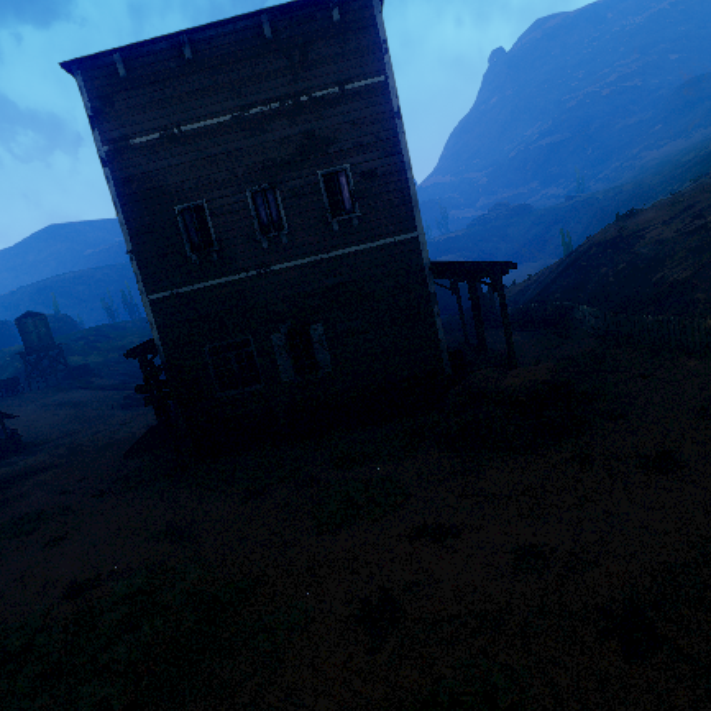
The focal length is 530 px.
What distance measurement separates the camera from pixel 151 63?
47.1 ft

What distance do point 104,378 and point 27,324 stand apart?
759 cm

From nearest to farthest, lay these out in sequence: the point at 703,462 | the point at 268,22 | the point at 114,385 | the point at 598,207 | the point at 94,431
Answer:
the point at 703,462, the point at 268,22, the point at 94,431, the point at 114,385, the point at 598,207

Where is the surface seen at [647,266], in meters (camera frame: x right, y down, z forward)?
(13.90, -4.14, 25.65)

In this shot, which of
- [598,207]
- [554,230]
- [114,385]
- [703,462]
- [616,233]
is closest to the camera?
[703,462]

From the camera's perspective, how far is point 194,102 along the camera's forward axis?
14457mm

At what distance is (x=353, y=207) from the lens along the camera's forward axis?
1491 centimetres

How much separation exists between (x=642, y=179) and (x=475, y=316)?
70.3m

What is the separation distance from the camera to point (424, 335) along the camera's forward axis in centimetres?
1511

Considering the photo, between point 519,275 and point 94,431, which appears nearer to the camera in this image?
point 94,431

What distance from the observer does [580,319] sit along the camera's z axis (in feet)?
75.7

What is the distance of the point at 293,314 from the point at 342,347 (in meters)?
1.67

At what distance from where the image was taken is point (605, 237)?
3060 centimetres

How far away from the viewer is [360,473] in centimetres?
1114

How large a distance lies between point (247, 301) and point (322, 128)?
16.3 ft

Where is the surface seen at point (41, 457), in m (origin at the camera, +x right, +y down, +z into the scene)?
(-14.12, 4.60, 23.17)

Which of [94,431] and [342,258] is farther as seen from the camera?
[94,431]

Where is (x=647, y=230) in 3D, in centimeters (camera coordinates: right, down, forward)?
(1533, -646, 2846)

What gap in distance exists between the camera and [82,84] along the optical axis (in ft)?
47.1

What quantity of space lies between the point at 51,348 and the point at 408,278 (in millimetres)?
42506

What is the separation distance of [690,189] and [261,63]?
33366 mm

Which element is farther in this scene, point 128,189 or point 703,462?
point 128,189

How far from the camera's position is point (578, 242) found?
74.1 m
